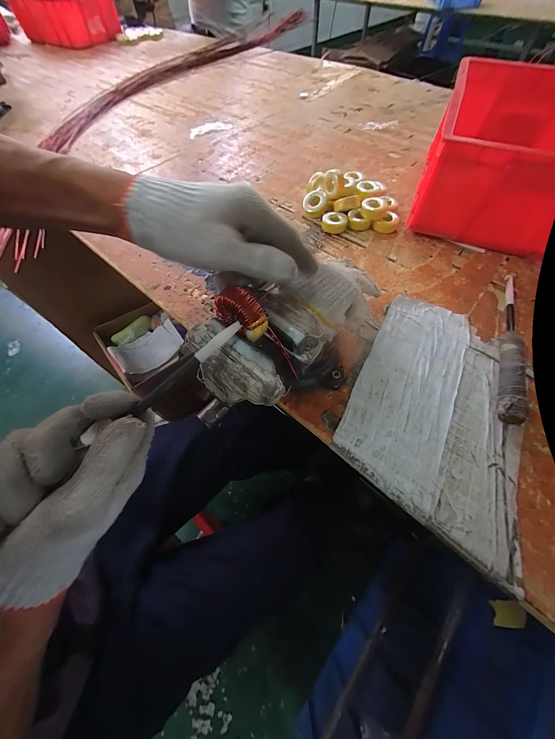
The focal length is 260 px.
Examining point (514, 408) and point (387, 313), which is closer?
point (514, 408)

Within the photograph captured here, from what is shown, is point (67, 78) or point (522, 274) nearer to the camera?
point (522, 274)

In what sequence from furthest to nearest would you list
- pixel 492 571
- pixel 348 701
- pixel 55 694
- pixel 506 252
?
1. pixel 348 701
2. pixel 506 252
3. pixel 55 694
4. pixel 492 571

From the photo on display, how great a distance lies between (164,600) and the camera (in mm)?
343

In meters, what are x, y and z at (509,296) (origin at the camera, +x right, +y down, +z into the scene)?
(0.367, -0.115, 0.416)

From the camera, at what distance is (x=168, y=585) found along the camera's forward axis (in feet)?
1.165

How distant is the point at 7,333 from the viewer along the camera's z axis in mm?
1550

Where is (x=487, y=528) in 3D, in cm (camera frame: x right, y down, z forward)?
(21.4, 16.2, 26.7)

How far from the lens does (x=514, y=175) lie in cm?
38.3

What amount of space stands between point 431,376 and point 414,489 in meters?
0.152

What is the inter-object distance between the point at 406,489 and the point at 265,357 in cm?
21.5

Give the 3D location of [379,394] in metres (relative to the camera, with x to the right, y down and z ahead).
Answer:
(0.134, 0.033, 0.344)

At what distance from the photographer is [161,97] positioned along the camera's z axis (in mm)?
973

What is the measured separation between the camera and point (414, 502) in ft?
0.919

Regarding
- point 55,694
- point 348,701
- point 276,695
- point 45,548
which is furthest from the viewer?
point 276,695

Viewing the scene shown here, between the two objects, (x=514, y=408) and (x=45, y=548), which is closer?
(x=45, y=548)

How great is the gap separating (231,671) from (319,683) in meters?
0.267

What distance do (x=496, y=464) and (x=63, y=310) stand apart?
123.4 cm

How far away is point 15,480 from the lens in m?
0.165

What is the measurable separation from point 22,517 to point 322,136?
100.6 cm

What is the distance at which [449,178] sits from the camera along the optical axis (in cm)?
42.4

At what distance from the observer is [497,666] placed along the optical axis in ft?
1.102

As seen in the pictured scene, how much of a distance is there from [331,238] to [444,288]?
22.6cm
